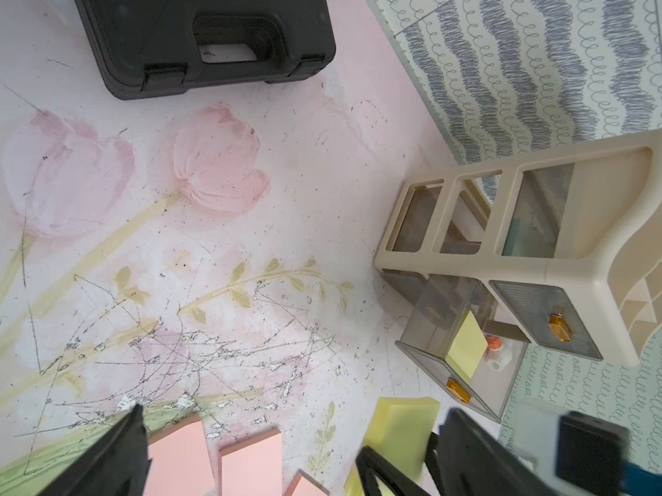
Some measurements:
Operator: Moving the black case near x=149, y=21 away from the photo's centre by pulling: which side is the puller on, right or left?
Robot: left
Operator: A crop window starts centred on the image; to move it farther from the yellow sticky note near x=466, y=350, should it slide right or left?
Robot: left
